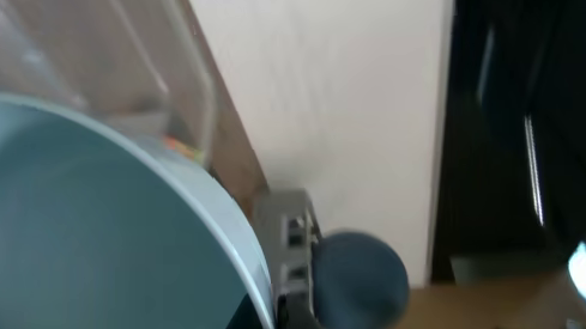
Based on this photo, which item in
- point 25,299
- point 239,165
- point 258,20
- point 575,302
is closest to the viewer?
point 25,299

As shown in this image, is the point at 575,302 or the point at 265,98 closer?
the point at 265,98

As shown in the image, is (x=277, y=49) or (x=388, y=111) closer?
(x=277, y=49)

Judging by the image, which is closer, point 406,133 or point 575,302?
point 406,133

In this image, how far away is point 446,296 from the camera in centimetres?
117.4

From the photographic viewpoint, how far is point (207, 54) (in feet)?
1.964

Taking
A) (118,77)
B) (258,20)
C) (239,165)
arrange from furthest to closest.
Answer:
(239,165)
(258,20)
(118,77)

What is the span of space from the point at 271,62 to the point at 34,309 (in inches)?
21.91

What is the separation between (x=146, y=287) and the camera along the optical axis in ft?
0.415

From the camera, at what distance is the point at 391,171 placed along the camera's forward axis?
844mm

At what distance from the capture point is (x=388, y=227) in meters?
1.001

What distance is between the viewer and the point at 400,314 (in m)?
0.650

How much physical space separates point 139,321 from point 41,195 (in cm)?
5.3

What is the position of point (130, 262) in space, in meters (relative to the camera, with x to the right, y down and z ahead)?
(-0.054, 0.033, 0.126)

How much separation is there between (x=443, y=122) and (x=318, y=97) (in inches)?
9.71

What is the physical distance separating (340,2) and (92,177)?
1.723ft

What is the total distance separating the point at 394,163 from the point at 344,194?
5.46 inches

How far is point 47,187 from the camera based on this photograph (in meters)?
0.118

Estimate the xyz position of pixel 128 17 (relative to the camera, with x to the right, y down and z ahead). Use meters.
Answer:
(-0.103, -0.092, 0.240)

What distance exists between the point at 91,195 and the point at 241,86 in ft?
1.867

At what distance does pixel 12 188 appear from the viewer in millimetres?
113

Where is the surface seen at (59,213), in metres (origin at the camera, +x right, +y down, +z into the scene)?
(-0.076, 0.016, 0.122)

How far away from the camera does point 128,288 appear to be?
5.01 inches
